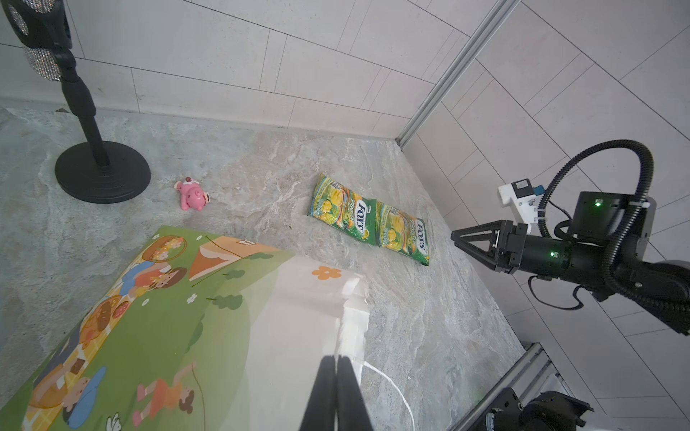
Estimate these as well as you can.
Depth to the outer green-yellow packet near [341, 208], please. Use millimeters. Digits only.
568

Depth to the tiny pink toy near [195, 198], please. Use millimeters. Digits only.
418

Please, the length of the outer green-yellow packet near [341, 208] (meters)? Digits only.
0.174

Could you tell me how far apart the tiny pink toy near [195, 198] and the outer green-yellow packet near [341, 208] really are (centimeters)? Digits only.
29.9

